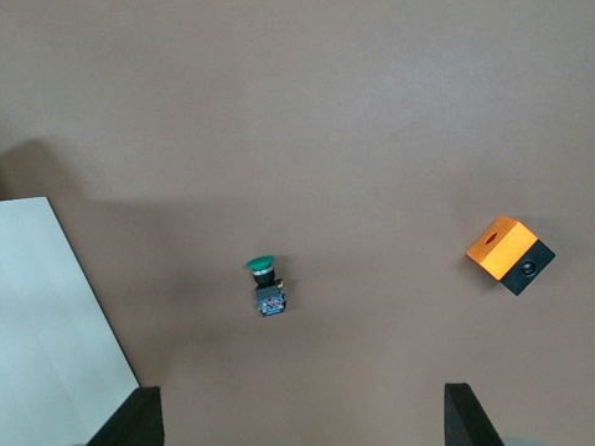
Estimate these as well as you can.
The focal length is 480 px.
From the spot at (181,337), how far is the button at (265,281)? Use millimetres. -> ~160 mm
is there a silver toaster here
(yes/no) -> no
I'd like the distance from the camera to the spot at (203,5). Use millimetres. -> ~646 mm
Please report the distance between the lens and the spot at (515,305). Use millimetres. -> ~649 mm
